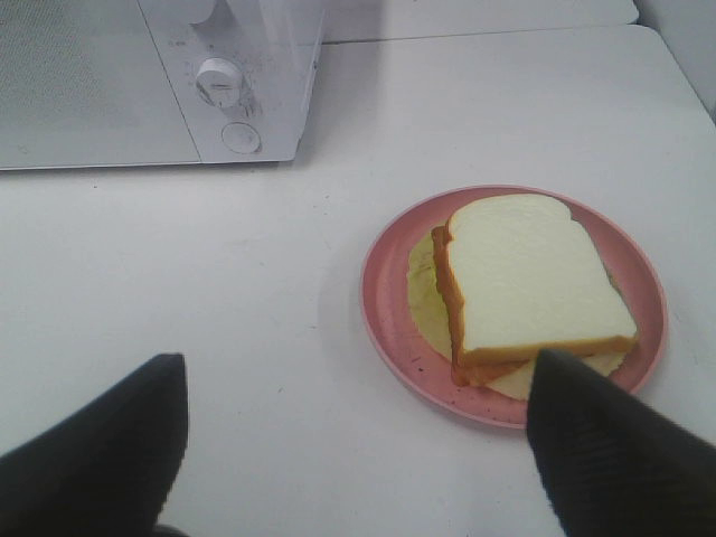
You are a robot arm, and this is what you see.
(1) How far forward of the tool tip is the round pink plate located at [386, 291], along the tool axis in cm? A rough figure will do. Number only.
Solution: 28
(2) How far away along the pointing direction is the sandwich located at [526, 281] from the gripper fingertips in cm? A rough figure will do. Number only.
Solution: 23
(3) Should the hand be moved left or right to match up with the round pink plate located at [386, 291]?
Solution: right
